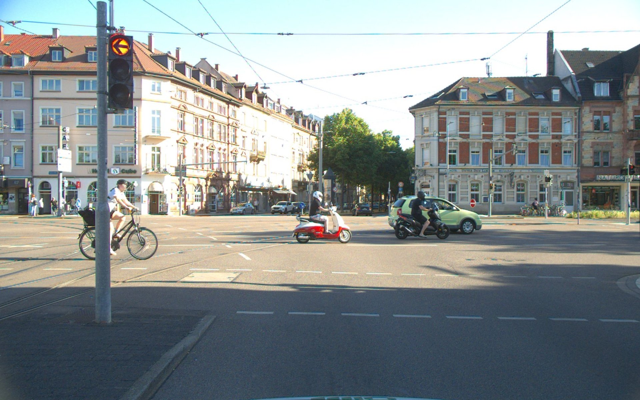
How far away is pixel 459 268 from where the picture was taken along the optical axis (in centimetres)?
1183

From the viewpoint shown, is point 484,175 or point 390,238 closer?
point 390,238

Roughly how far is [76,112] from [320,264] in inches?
2097

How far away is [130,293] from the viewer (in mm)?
7888

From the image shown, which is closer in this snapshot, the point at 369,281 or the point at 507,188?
the point at 369,281

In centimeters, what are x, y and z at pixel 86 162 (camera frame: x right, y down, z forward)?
(-2540, -349, 5728)

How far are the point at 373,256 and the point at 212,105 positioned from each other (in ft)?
194

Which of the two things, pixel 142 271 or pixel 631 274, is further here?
pixel 631 274

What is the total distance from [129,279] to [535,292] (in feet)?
22.5

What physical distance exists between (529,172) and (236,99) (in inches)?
1601

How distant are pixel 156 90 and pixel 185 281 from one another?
52.7 metres

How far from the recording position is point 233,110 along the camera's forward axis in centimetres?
7472

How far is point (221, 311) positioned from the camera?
7.02 m

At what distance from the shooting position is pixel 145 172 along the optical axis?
2248 inches

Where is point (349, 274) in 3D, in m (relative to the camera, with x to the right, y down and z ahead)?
(0.46, 1.44, 10.45)

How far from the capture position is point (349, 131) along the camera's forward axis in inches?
2704

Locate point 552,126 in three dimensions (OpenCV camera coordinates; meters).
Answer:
(24.59, -7.25, 58.18)

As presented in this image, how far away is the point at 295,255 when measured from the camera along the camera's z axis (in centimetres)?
1354

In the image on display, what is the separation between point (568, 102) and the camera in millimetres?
58023

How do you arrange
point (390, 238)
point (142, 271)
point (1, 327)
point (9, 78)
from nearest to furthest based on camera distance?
point (1, 327), point (142, 271), point (390, 238), point (9, 78)

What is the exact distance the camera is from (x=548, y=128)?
58.3 meters

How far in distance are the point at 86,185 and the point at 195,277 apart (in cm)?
5280

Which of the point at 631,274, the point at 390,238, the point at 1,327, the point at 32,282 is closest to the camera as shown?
the point at 1,327
